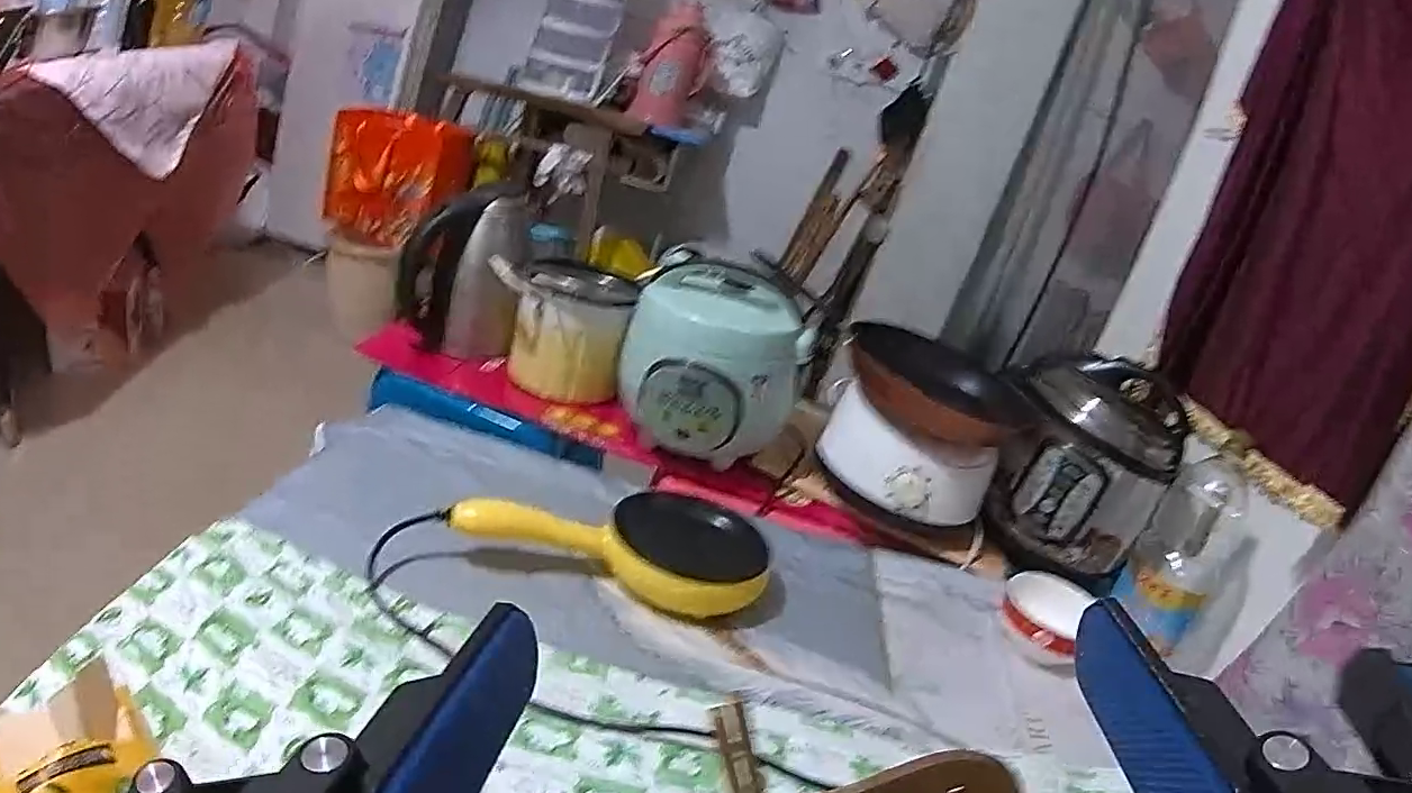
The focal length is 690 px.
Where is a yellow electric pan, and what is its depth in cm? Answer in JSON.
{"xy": [693, 552], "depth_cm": 58.9}
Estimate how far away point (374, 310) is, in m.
1.55
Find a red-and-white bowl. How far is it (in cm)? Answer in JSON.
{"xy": [1047, 619], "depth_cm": 65.5}
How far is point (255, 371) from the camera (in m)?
1.29
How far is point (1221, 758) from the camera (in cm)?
6.6
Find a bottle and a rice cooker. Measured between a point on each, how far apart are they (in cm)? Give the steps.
Bottle: pixel (1187, 552), depth ~ 70.1 cm
Rice cooker: pixel (709, 372), depth ~ 73.8 cm
Offset across the image ~ 57.9 cm
Depth offset = 73.8 - 70.1 = 3.7 cm
Straight-line distance = sqrt(offset across the image**2 + depth offset**2) = sqrt(57.9**2 + 3.7**2) = 58.0 cm
